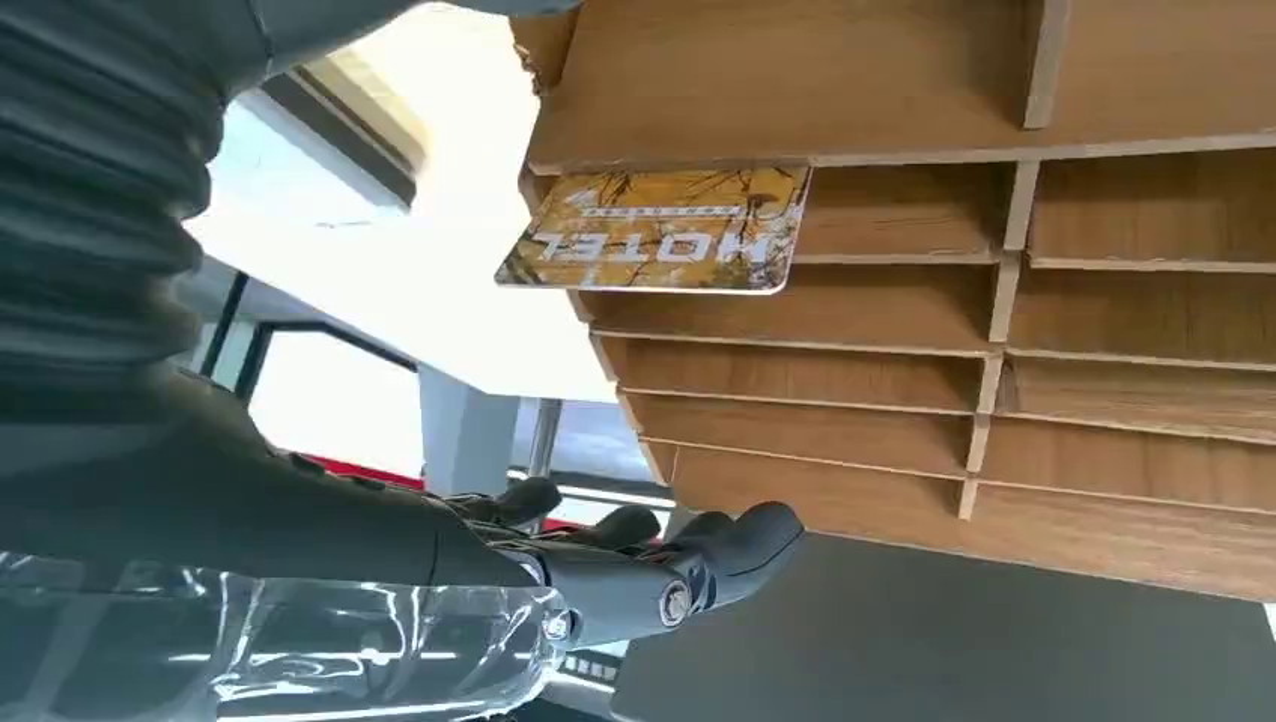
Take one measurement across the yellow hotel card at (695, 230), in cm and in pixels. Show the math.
Physical span ≈ 5.3 cm
Endpoints: (527, 230), (798, 230)
Apparent span = 798 - 527 = 271 px
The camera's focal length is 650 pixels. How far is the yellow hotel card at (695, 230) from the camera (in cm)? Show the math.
Distance from the camera = focal length * physical span / apparent span = 650 * 5.3 / 271 = 12.7 cm
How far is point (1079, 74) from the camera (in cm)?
11.1
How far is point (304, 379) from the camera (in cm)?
330.0
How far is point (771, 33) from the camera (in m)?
0.136
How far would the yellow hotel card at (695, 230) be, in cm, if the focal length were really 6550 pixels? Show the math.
Distance from the camera = focal length * physical span / apparent span = 6550 * 5.3 / 271 = 128.1 cm
